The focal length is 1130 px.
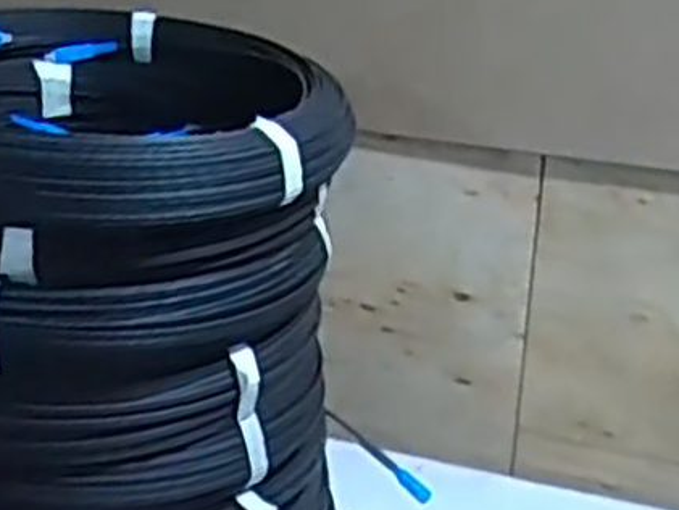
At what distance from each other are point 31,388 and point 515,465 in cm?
56.9

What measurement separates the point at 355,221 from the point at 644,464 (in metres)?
0.341

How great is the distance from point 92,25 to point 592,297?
47.0 cm

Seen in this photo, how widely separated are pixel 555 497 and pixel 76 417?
1.432 ft

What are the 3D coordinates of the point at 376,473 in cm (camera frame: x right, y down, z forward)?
(2.7, 15.7, 81.4)

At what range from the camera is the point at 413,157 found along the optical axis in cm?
98.3

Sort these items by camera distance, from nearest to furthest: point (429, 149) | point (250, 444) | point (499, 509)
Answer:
1. point (250, 444)
2. point (499, 509)
3. point (429, 149)

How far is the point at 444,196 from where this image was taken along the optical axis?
3.222ft

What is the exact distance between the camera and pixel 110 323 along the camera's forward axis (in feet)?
1.904

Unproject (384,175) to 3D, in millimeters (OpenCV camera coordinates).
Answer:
(40, -71, 999)

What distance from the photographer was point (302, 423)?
71.5 centimetres

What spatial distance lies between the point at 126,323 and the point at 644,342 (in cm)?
53.5

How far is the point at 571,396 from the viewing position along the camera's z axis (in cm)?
100.9

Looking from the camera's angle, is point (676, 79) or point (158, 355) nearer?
point (158, 355)

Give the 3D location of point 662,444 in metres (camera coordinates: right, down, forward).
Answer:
(0.288, 0.169, 0.998)

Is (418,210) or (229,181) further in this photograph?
(418,210)

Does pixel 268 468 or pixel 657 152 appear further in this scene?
pixel 657 152

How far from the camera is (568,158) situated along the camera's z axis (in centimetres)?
92.7

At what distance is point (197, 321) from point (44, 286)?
3.20 inches

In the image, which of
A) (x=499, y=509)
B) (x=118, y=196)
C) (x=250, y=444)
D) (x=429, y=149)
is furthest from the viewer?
(x=429, y=149)

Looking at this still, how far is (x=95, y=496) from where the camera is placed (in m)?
0.617

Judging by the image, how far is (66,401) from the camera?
1.939 feet

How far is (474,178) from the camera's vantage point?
0.965 meters
